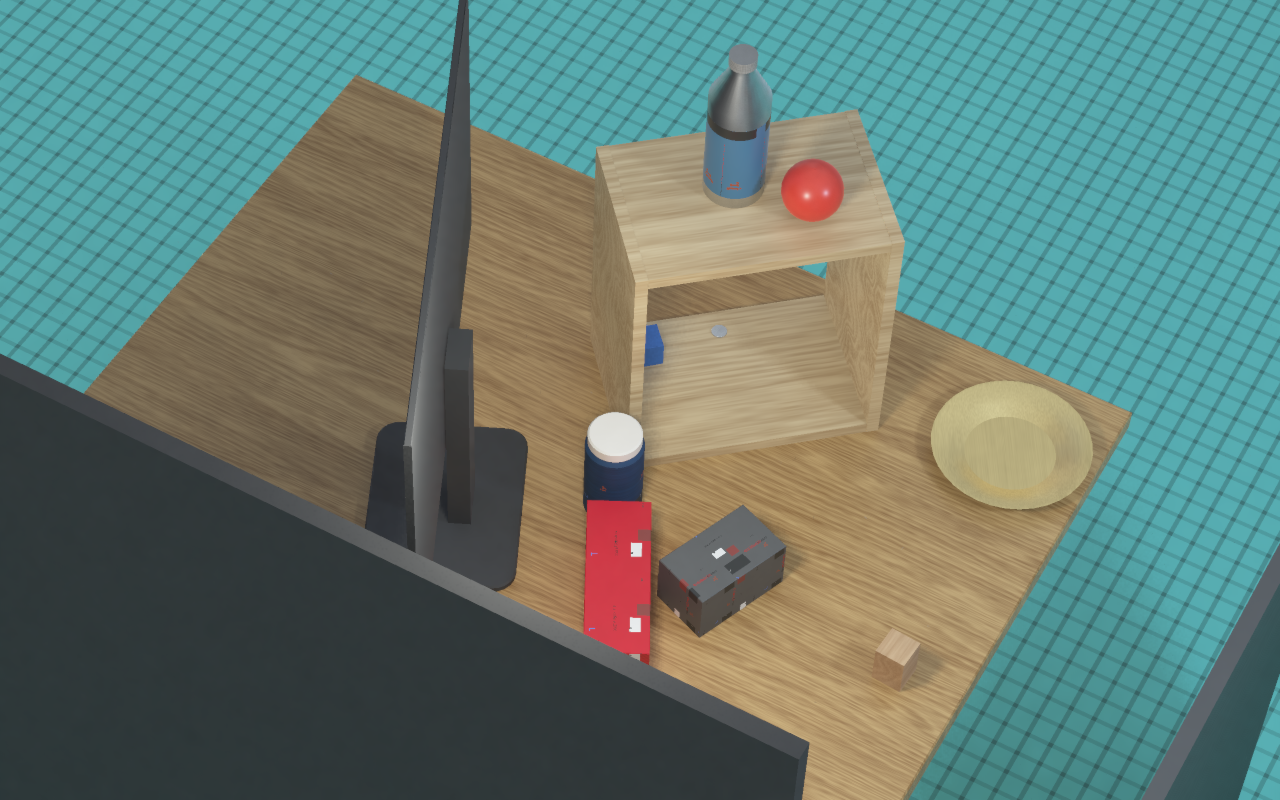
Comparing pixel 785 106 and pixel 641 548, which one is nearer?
pixel 641 548

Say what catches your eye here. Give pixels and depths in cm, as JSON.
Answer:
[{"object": "bottle", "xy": [737, 132], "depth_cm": 341.7}, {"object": "ball", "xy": [812, 190], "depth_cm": 345.1}]

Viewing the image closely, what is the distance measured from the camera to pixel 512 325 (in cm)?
382.0

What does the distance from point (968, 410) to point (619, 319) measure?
0.44 metres

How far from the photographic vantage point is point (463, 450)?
138.83 inches

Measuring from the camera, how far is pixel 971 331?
469.5 cm

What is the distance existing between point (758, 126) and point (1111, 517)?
4.193 ft

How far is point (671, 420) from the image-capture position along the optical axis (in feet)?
12.22

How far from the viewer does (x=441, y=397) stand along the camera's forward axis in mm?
3426

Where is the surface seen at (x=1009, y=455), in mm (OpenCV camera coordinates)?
(416, 62, 3720)

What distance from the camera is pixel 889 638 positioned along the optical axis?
3505mm

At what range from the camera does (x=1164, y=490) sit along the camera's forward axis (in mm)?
4530

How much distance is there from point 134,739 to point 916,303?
164.2 cm

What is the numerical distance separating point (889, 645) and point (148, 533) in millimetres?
831

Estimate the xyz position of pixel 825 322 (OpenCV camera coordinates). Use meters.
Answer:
(0.214, -0.090, 3.820)

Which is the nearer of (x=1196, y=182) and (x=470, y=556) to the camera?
(x=470, y=556)

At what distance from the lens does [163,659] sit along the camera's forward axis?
3294mm
